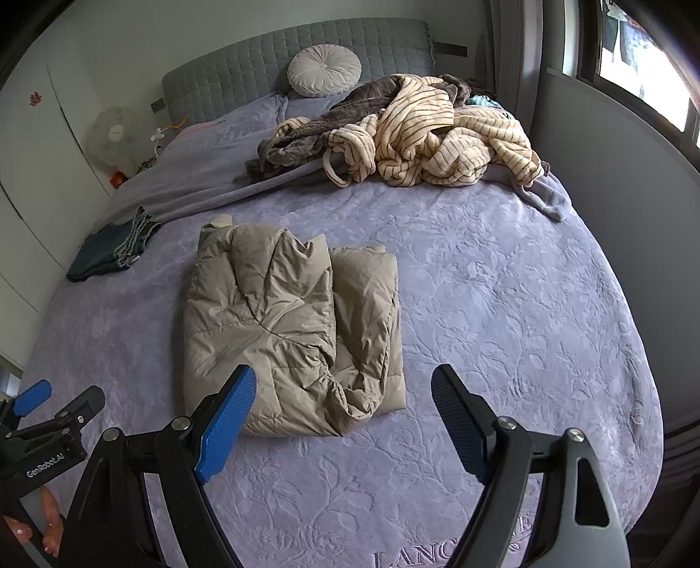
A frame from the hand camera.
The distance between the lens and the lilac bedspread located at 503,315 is 36 cm.
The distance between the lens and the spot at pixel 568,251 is 39 cm.
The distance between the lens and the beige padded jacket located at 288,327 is 29 cm.
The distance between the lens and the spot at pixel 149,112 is 117 cm.
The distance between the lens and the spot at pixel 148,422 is 32 cm.
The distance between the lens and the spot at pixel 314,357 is 27 cm.
